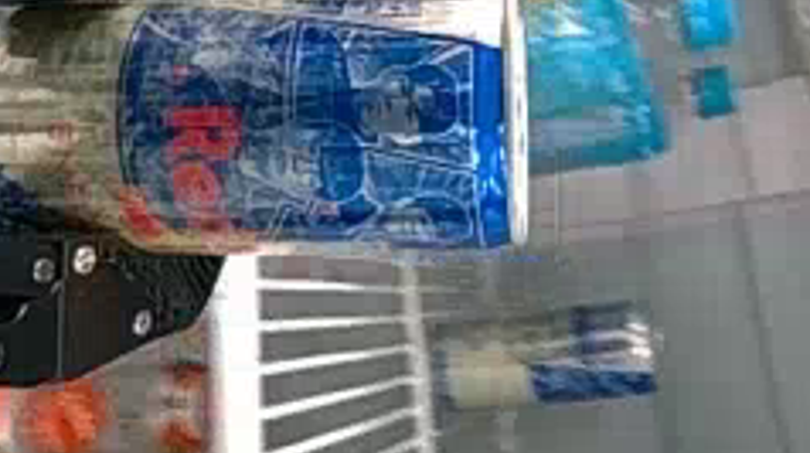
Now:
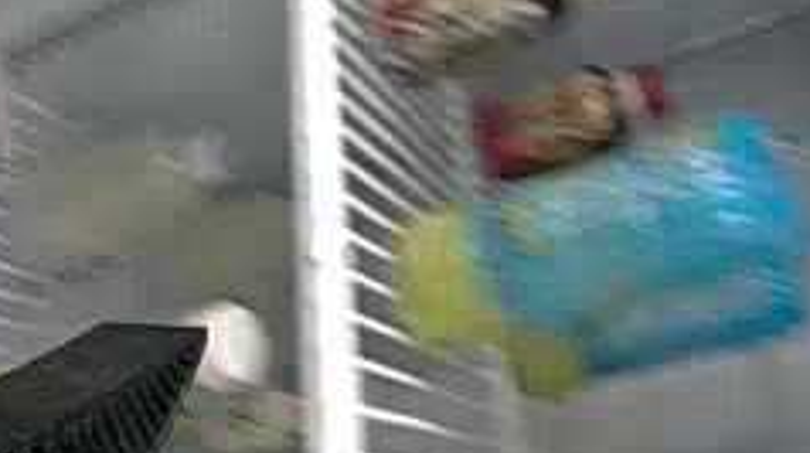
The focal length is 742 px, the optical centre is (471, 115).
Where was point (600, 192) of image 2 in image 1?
hidden
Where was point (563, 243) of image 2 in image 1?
hidden
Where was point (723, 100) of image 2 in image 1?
out of view
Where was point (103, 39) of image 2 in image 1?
out of view
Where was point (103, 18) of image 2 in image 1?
out of view
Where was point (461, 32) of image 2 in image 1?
out of view
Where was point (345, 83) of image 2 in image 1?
out of view
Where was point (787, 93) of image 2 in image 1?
out of view
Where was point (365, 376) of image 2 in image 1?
hidden
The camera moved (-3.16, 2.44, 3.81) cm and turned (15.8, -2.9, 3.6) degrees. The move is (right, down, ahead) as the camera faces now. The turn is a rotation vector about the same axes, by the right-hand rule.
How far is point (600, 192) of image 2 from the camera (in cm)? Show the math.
Match in image 1: hidden, so can't triangulate
Depth ≈ 29.4 cm
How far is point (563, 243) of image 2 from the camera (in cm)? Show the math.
Match in image 1: hidden, so can't triangulate
Depth ≈ 29.0 cm
